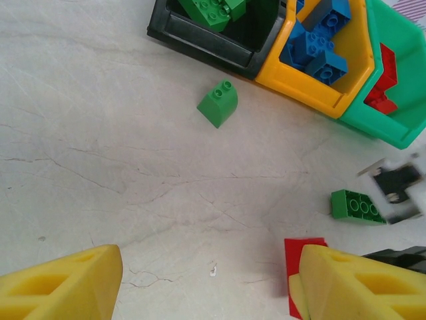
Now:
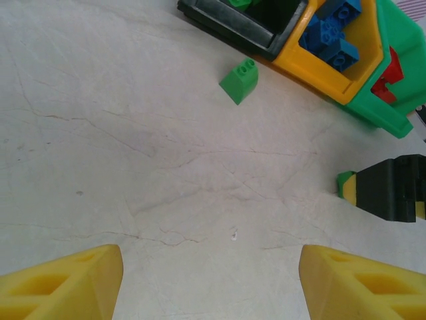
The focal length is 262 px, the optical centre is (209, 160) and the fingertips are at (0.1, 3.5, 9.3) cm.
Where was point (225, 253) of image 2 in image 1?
[203, 290]
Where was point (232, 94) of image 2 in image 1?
[210, 117]
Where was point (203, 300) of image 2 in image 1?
out of view
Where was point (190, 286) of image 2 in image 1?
out of view
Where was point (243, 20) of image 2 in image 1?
[217, 40]
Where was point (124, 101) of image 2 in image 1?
[92, 136]
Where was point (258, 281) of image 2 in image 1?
[240, 319]
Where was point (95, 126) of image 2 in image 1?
[60, 165]
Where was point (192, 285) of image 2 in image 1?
out of view
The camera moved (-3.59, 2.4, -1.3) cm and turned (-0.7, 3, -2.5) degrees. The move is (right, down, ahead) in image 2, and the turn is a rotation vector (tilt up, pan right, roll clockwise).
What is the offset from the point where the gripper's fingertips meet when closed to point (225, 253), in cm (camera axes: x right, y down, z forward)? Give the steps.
Match in image 1: (203, 290)
Lens distortion: small
With the camera's turn undone = (203, 290) rotated by (0.7, -3, 2.5) degrees = (184, 286)
Shift in x = 184 - 225 = -41 px
Pixels from centre = 184 - 209 = -25 px
Depth = (focal length * move right - pixels from centre * move ahead) / shift = (262 * (-3.59) - (-25) * (-1.3)) / (-41) = (-940.58 - 32.5) / (-41) = -973.08 / (-41) = 23.7 cm
Right of the camera = (x - centre x) * depth / focal length = (225 - 209) * 23.7 / 262 = 1.4 cm
Down from the camera = (y - centre y) * depth / focal length = (253 - 160) * 23.7 / 262 = 8.4 cm
Offset = (right, down, depth) - fingertips = (1.4, 8.4, 23.7) - (0.1, 3.5, 9.3) = (1.3, 4.9, 14.4) cm
If I closed now, would that point be between the fingertips? no
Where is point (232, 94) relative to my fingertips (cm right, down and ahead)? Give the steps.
Match in image 1: (210, 117)
Lens distortion: small
With the camera's turn undone = (210, 117) rotated by (0.7, -3, 2.5) degrees = (198, 113)
Shift in x = 198 - 232 = -34 px
Pixels from centre = 198 - 209 = -11 px
Depth = (focal length * move right - pixels from centre * move ahead) / shift = (262 * (-3.59) - (-11) * (-1.3)) / (-34) = (-940.58 - 14.3) / (-34) = -954.88 / (-34) = 28.1 cm
Right of the camera = (x - centre x) * depth / focal length = (232 - 209) * 28.1 / 262 = 2.5 cm
Down from the camera = (y - centre y) * depth / focal length = (94 - 160) * 28.1 / 262 = -7.1 cm
Offset = (right, down, depth) - fingertips = (2.5, -7.1, 28.1) - (0.1, 3.5, 9.3) = (2.4, -10.6, 18.8) cm
If I closed now, would that point be between the fingertips? no
